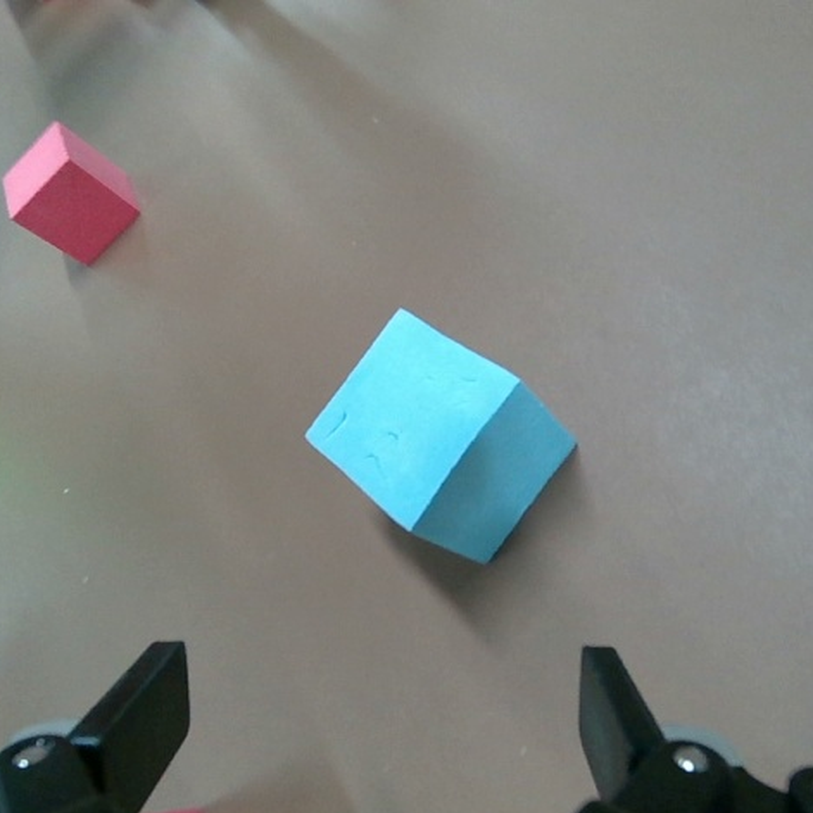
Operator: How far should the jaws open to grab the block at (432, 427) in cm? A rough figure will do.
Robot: About 8 cm.
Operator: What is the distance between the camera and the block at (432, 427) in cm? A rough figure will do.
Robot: About 22 cm.
